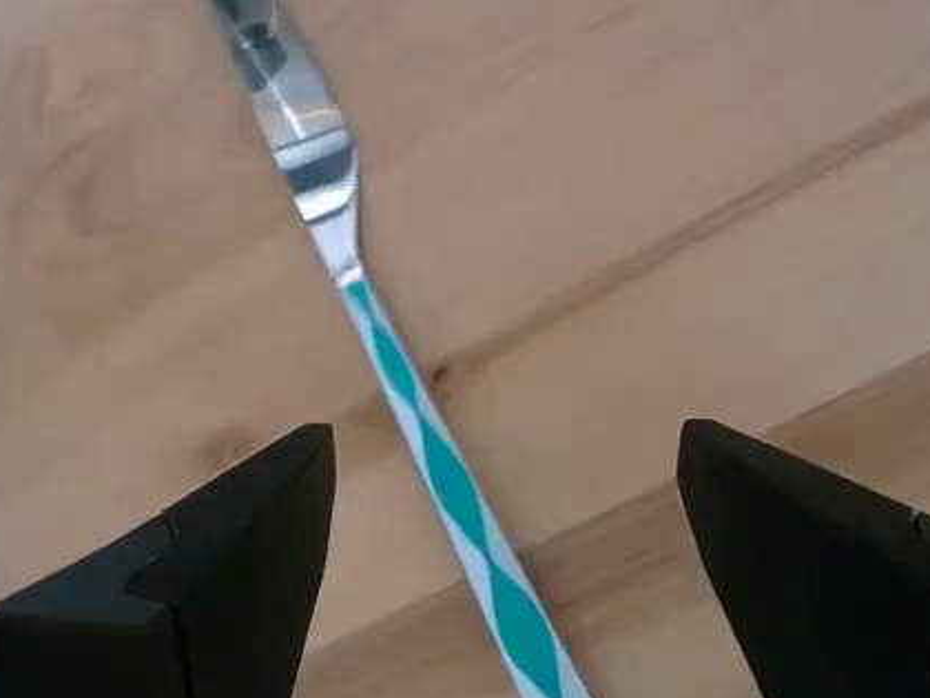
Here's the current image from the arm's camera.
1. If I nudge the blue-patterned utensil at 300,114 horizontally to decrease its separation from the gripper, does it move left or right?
right
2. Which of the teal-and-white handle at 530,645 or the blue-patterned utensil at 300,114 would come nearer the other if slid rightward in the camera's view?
the blue-patterned utensil
